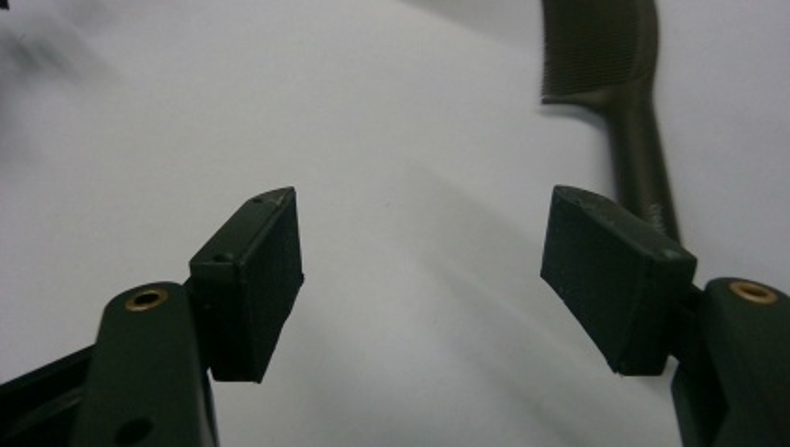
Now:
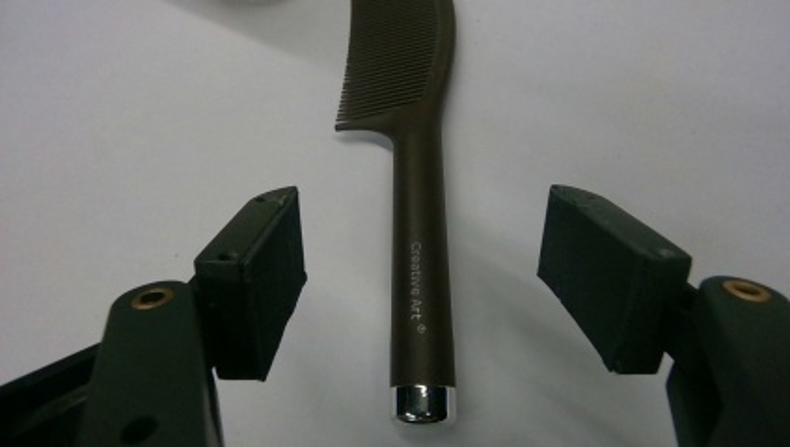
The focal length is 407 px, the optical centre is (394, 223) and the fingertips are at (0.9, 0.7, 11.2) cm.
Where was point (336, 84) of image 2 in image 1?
[533, 63]
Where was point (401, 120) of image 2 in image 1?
[612, 98]
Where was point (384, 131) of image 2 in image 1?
[594, 107]
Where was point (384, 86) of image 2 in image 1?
[590, 65]
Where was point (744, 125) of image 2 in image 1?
out of view
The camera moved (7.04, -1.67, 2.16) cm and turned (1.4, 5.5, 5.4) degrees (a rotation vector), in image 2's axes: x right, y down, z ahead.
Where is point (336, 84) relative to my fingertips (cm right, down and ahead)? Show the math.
Match in image 1: (533, 63)
Lens distortion: small
Corrected for the turn = (533, 63) rotated by (-1.4, -5.5, -5.4) degrees = (475, 68)
Parallax in x = 475 - 336 = 139 px
Pixels from centre = 475 - 394 = 81 px
Depth = (focal length × move right - pixels from centre × move ahead) / parallax = (407 × 7.04 - 81 × 2.16) / 139 = (2865.28 - 174.96) / 139 = 2690.32 / 139 = 19.4 cm
Right of the camera = (x - centre x) × depth / focal length = (336 - 394) × 19.4 / 407 = -2.8 cm
Down from the camera = (y - centre y) × depth / focal length = (84 - 223) × 19.4 / 407 = -6.6 cm
Offset = (right, down, depth) - fingertips = (-2.8, -6.6, 19.4) - (0.9, 0.7, 11.2) = (-3.7, -7.3, 8.2) cm
If I closed now, would that point be between the fingertips? no
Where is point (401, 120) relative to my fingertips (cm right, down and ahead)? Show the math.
Match in image 1: (612, 98)
Lens distortion: small
Corrected for the turn = (612, 98) rotated by (-1.4, -5.5, -5.4) degrees = (551, 97)
Parallax in x = 551 - 401 = 150 px
Pixels from centre = 551 - 394 = 157 px
Depth = (focal length × move right - pixels from centre × move ahead) / parallax = (407 × 7.04 - 157 × 2.16) / 150 = (2865.28 - 339.12) / 150 = 2526.16 / 150 = 16.8 cm
Right of the camera = (x - centre x) × depth / focal length = (401 - 394) × 16.8 / 407 = 0.3 cm
Down from the camera = (y - centre y) × depth / focal length = (120 - 223) × 16.8 / 407 = -4.3 cm
Offset = (right, down, depth) - fingertips = (0.3, -4.3, 16.8) - (0.9, 0.7, 11.2) = (-0.6, -5.0, 5.6) cm
If I closed now, would that point be between the fingertips? no
